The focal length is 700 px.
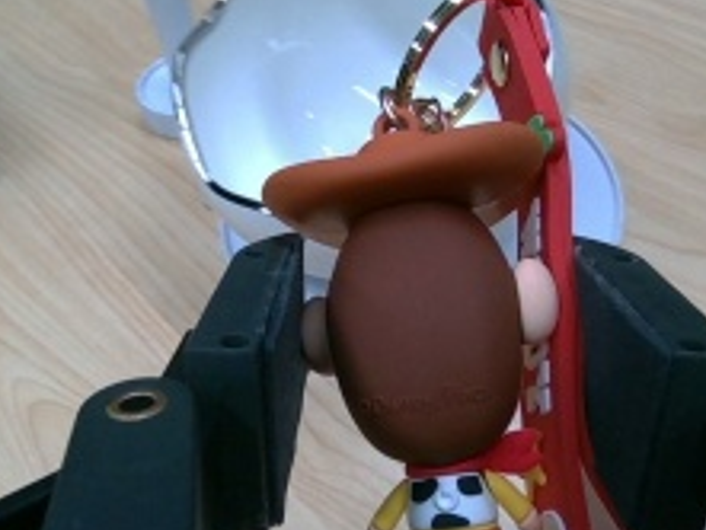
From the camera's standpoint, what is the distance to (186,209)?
0.325 m

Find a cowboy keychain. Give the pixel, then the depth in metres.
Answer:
(426, 317), 0.080 metres

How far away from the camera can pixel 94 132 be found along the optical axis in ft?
1.206

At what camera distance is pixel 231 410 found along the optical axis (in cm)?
7.3

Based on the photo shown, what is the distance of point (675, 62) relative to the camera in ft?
1.160

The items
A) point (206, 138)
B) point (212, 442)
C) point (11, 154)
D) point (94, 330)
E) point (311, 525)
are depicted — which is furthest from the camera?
point (11, 154)

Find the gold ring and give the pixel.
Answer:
(452, 36)

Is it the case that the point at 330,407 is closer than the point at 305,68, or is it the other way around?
the point at 330,407

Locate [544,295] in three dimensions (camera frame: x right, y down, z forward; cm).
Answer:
(2.5, 0.4, 8.9)

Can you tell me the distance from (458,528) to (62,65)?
1.337 ft

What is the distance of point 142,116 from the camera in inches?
14.67

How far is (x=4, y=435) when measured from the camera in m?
0.260

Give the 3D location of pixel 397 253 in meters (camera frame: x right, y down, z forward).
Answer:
(0.005, -0.001, 0.083)

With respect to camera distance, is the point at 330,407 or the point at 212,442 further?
the point at 330,407

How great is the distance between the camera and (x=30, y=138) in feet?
1.215

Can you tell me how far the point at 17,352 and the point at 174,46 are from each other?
0.158 meters

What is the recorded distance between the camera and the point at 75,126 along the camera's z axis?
37.3cm

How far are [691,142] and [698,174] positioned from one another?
2.1cm
